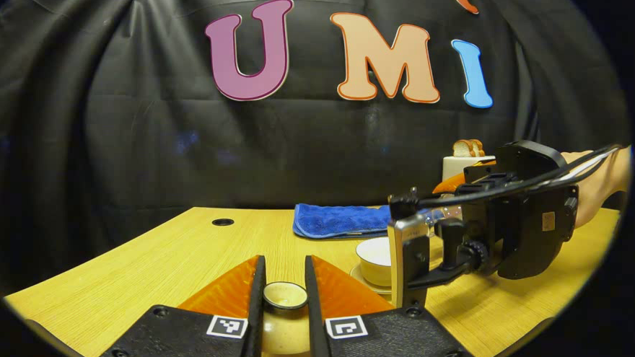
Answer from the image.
Is a wooden table in the frame? Return a boolean.
Answer:
true
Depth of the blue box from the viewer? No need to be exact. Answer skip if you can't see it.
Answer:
skip
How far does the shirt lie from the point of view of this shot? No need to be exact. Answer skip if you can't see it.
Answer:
skip
Where in the image can you see a folded blue towel? Answer skip if you can't see it.
Answer:
(x=340, y=221)
